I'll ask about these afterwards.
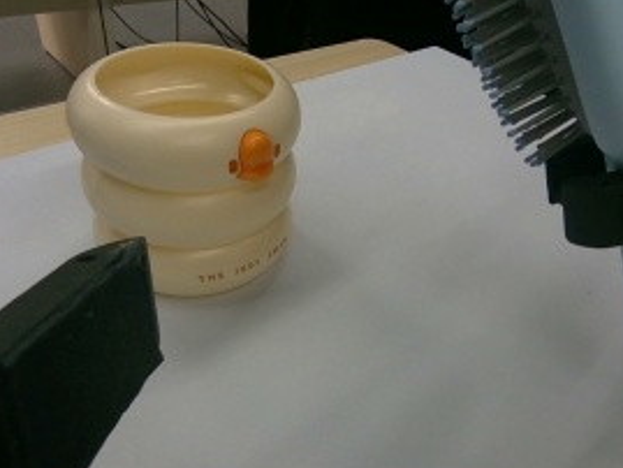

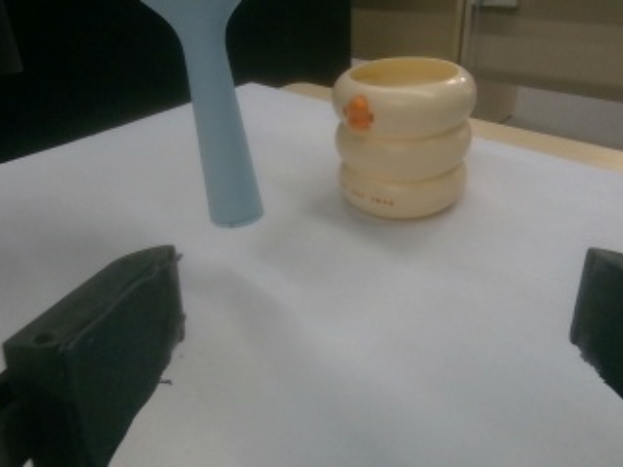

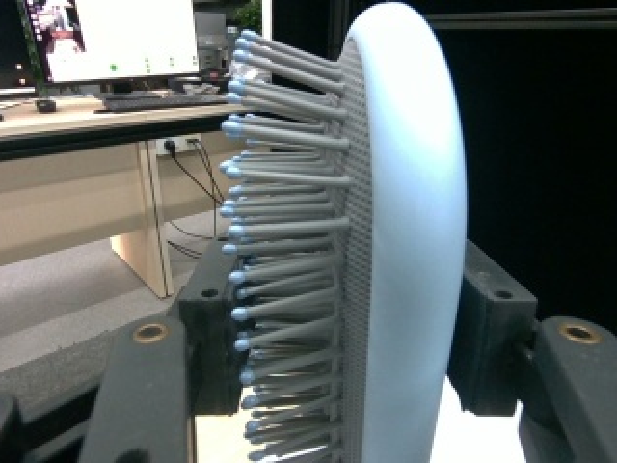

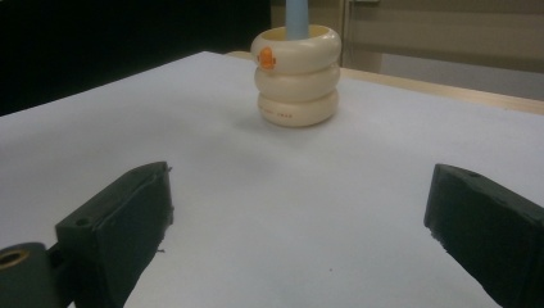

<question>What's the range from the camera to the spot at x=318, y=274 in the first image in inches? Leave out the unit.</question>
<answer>11.2</answer>
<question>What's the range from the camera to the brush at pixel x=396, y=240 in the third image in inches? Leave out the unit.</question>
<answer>2.7</answer>
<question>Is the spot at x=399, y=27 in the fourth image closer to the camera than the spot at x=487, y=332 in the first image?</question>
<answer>no</answer>
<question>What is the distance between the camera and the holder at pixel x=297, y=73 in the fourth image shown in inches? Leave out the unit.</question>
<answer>11.6</answer>
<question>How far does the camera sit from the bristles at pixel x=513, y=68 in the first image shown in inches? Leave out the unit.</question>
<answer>5.3</answer>
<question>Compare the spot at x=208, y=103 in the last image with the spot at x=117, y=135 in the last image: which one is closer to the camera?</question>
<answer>spot at x=117, y=135 in the last image</answer>
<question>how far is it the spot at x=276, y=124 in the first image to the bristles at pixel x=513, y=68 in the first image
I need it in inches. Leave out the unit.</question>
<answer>4.4</answer>
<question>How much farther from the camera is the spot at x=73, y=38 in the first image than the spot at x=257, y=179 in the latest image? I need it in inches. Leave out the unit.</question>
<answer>58.8</answer>
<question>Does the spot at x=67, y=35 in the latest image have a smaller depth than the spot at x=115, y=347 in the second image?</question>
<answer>no</answer>
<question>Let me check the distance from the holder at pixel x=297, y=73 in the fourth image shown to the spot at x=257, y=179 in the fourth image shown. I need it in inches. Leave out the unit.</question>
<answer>4.7</answer>
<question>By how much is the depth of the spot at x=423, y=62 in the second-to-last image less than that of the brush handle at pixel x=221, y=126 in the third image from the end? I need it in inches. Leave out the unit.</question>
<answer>5.9</answer>
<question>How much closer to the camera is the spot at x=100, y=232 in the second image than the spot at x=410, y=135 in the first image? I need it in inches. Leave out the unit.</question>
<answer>2.9</answer>
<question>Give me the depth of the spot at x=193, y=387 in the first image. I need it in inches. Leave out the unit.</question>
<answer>8.9</answer>
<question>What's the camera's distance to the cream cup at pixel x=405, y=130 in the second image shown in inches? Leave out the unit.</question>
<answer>10.8</answer>
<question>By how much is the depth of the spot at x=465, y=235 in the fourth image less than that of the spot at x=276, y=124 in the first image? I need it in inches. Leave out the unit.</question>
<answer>5.8</answer>
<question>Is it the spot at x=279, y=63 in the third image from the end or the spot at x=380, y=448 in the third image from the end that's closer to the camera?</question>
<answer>spot at x=380, y=448 in the third image from the end</answer>
